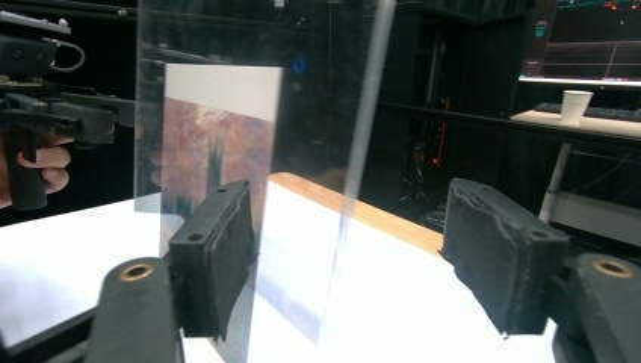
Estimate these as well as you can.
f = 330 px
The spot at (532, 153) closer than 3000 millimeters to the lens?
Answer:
yep
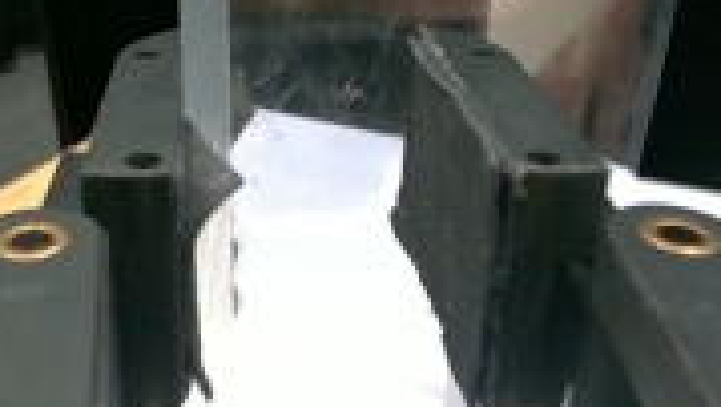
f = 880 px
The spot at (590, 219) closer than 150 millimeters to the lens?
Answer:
yep
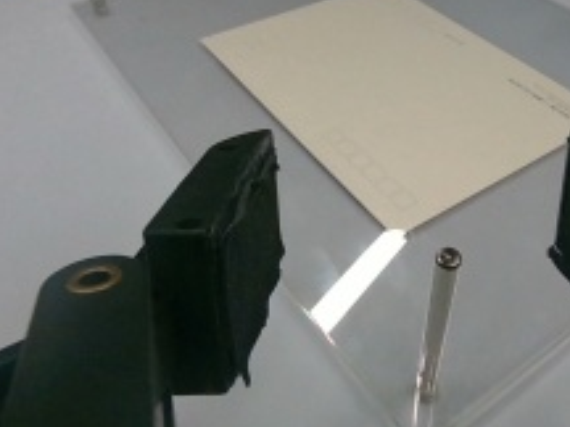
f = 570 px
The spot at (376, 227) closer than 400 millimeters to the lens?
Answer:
yep
